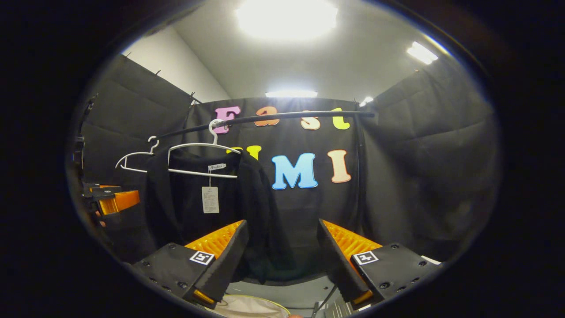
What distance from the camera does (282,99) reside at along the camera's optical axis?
1406 mm

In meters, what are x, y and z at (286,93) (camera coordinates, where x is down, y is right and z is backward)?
(-1.670, 0.056, -2.696)

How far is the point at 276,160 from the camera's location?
1.14 m

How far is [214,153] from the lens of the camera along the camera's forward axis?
3.686ft

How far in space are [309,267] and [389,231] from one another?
28.52 inches

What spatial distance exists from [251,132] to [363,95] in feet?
9.72

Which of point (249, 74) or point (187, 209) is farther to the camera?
point (249, 74)

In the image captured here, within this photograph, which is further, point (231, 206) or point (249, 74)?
point (249, 74)

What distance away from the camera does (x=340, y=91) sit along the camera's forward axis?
2.63m

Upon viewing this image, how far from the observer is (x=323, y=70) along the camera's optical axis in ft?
6.79

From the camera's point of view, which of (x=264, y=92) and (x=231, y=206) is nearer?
(x=231, y=206)

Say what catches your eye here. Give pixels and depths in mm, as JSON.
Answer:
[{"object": "rail", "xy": [274, 116], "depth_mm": 376}]

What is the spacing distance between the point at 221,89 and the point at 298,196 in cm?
312.1

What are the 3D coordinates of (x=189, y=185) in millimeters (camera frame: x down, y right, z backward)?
(77, -279, -345)

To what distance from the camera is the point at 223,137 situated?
1.20 m

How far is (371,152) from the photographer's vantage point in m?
1.02

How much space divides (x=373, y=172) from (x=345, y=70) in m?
2.35

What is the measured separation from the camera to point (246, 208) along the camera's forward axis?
0.40m
